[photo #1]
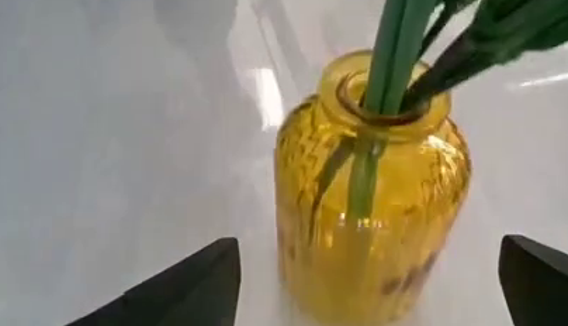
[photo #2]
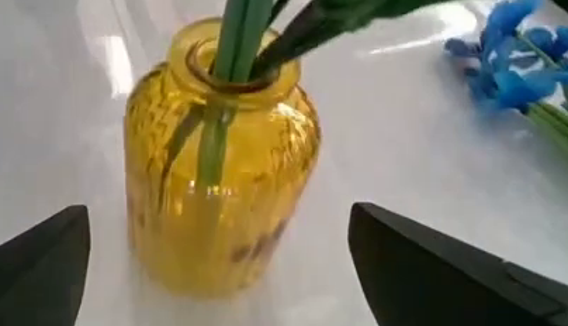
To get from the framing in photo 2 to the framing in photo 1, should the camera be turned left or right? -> left
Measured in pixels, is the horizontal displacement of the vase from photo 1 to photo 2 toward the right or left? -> left
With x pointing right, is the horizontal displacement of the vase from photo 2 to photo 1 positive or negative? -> positive
